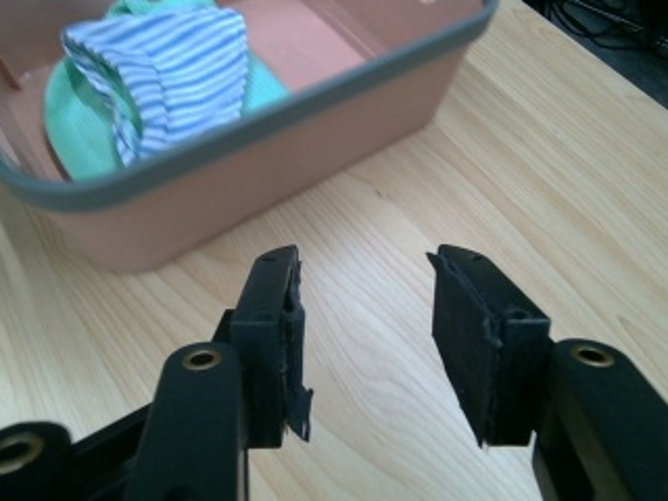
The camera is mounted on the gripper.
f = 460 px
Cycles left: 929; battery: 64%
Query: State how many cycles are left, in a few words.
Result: 929 cycles left
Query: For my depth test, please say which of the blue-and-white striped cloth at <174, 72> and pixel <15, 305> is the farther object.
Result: blue-and-white striped cloth at <174, 72>
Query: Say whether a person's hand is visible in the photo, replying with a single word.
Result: No
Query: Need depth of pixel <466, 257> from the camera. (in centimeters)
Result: 9.4
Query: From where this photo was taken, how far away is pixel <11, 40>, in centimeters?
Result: 27.9
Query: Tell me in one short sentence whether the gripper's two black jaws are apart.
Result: Yes, the two black jaws are apart.
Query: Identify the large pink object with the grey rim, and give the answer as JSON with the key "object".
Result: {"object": "storage bin"}
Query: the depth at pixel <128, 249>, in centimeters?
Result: 21.6
